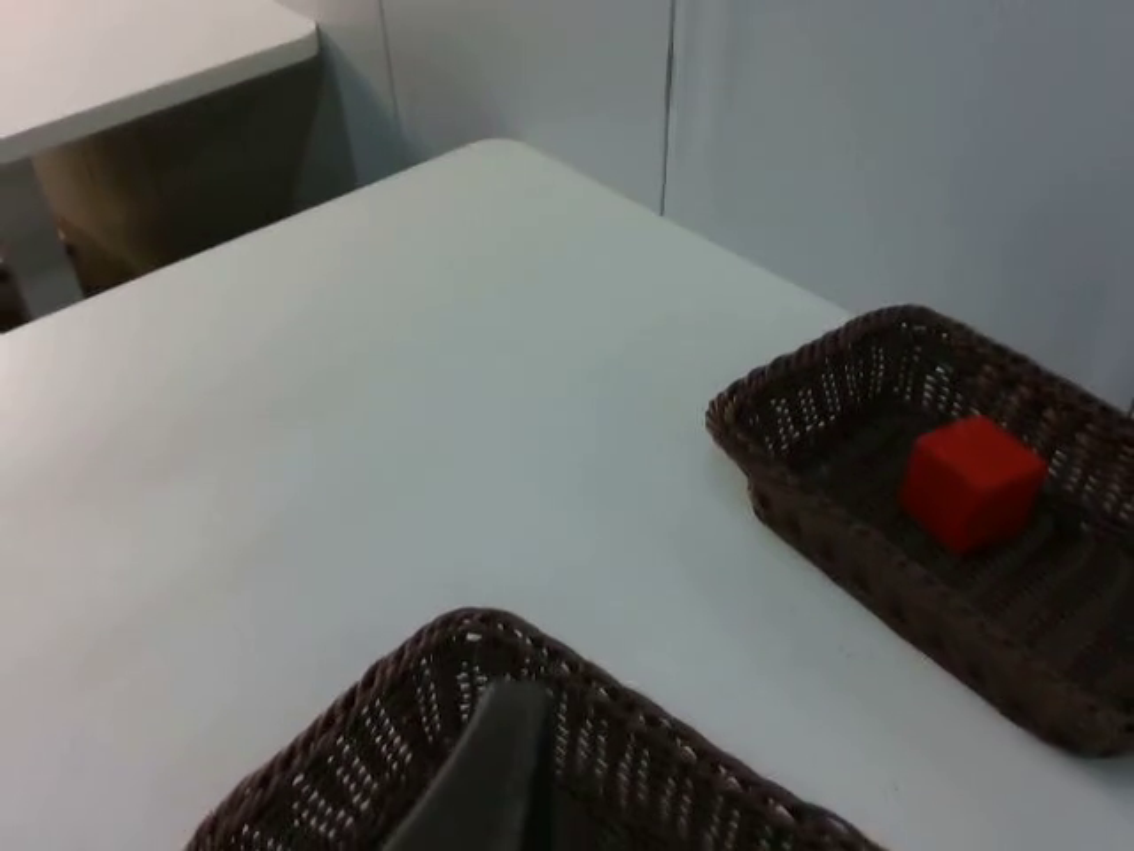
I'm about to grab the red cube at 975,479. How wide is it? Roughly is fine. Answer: That'd be about 79 mm.
